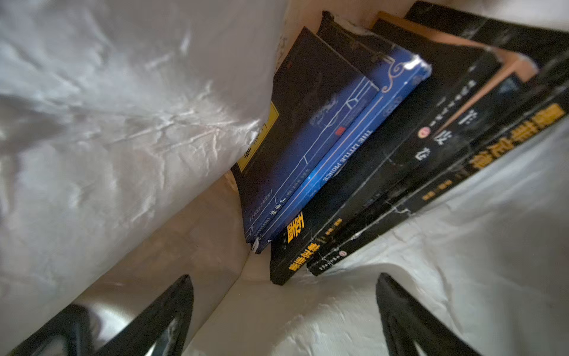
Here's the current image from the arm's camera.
Give me the range from the camera to the spot at pixel (320, 247).
By my estimate, the spot at pixel (320, 247) is 16.4 cm from the camera.
In three-dimensional space, how far apart are the spot at pixel (205, 276) and the spot at pixel (379, 244)?
The straight-line distance between the spot at pixel (205, 276) and the spot at pixel (379, 244) is 15.4 cm.
For the spot at pixel (205, 276) and the spot at pixel (382, 274), which is farther from the camera?
Comparing the spot at pixel (205, 276) with the spot at pixel (382, 274), the object at greater depth is the spot at pixel (205, 276).
how far away is the spot at pixel (300, 121) from the camera in this shot
Along the camera's viewing axis, the spot at pixel (300, 121) is 18.7 cm out.
What is the direct line distance between the spot at pixel (416, 233) and the spot at pixel (320, 247)?
Between the spot at pixel (416, 233) and the spot at pixel (320, 247), the distance is 7.0 cm.
Measure the straight-line distance from the spot at pixel (300, 121) to the spot at pixel (382, 274).
Taking depth into account, the spot at pixel (300, 121) and the spot at pixel (382, 274) are 13.4 cm apart.
